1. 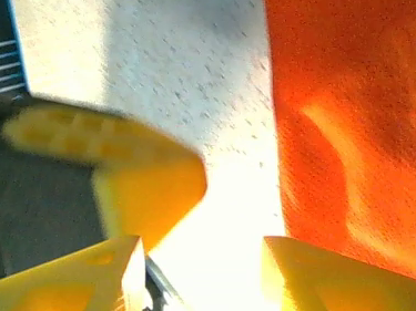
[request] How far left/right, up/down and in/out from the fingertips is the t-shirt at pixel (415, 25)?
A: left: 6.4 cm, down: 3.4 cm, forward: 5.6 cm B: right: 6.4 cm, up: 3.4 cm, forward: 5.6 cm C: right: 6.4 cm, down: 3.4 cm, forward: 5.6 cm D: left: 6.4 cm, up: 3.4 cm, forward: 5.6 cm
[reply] B
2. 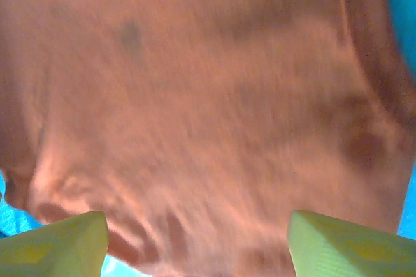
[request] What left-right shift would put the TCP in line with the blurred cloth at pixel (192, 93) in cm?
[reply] left: 0.2 cm
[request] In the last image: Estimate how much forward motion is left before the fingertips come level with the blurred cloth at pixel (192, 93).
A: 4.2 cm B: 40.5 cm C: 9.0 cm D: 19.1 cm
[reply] C
